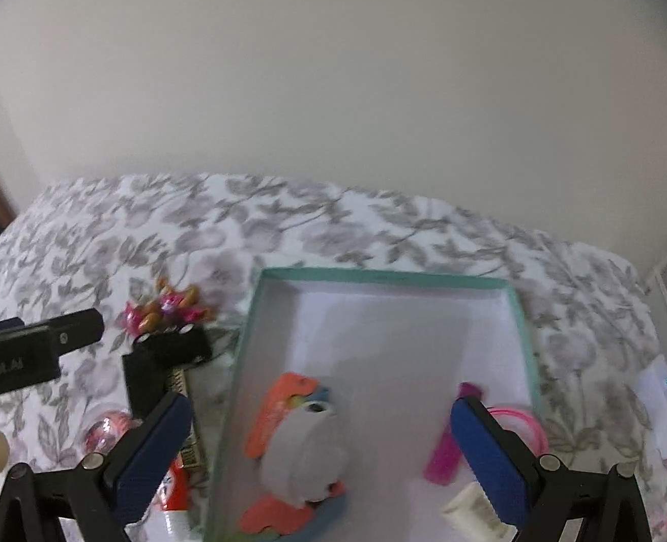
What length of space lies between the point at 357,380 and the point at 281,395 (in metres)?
0.062

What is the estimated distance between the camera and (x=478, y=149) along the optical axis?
33.9 centimetres

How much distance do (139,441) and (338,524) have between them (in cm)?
16.0

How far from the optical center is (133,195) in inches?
17.04

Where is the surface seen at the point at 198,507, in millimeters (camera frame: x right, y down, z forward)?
(-95, 166, 160)

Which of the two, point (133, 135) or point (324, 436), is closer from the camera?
point (324, 436)

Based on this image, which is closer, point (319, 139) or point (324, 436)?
point (324, 436)

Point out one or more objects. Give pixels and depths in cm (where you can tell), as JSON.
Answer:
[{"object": "orange-blue-grey toy", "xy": [300, 459], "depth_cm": 13.7}, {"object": "teal-rimmed tray", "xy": [384, 277], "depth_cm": 26.9}, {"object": "pink ring", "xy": [524, 426]}, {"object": "magenta stick", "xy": [448, 451], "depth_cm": 18.0}, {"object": "light", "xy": [659, 398]}]

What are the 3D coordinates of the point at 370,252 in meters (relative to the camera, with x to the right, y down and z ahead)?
(0.038, -0.019, 0.321)

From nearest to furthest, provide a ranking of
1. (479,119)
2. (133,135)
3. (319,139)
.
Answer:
(479,119) → (319,139) → (133,135)

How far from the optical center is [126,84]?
377 mm

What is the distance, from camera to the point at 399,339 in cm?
25.1

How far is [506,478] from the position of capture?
0.199 feet

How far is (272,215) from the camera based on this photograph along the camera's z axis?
14.39 inches

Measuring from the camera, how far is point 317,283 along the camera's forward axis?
0.278m

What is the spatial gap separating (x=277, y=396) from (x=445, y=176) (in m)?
0.328

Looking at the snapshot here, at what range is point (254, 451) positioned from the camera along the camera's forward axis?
0.572 feet

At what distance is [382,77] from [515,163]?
0.192 meters
